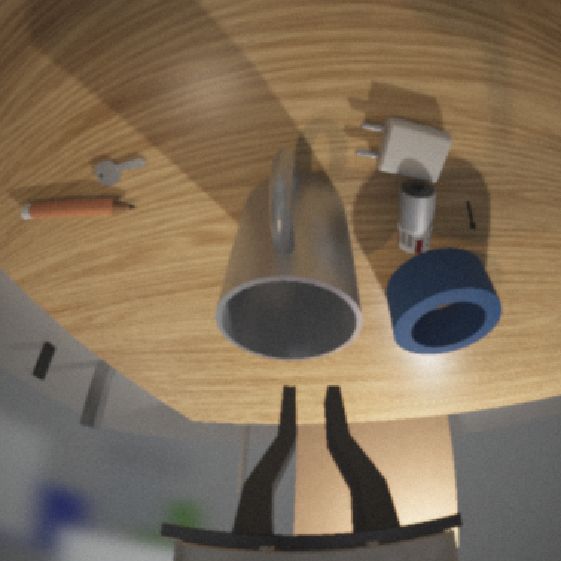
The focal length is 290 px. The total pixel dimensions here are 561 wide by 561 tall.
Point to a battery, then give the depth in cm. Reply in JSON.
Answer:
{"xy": [415, 216], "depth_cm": 17.7}

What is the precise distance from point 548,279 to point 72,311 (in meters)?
0.611

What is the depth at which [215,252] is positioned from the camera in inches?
9.84

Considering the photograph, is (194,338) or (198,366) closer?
(194,338)

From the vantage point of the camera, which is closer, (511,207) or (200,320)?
(511,207)

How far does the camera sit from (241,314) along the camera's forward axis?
0.182m

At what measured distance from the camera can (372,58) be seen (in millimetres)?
126

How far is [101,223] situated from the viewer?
0.225m

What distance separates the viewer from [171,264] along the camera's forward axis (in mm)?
262

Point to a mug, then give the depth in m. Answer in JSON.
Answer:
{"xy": [313, 259], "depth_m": 0.131}

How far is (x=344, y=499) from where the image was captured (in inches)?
43.97

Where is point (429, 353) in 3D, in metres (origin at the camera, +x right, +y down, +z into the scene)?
(0.158, 0.072, 0.265)

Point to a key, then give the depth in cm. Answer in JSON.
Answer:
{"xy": [115, 170], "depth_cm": 18.3}

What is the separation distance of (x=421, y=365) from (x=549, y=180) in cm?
32.3

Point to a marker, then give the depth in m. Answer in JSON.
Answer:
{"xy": [75, 209], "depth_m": 0.194}

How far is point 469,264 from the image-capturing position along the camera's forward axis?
207mm

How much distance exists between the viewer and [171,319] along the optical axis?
1.090 feet

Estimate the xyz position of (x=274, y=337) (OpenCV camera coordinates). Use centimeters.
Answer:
(-0.4, 3.8, 18.8)

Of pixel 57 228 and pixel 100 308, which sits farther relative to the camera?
pixel 100 308

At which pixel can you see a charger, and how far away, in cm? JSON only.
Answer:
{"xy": [409, 149], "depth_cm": 15.4}

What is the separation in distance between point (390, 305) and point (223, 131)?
0.661ft

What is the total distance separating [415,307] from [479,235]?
9.1 cm
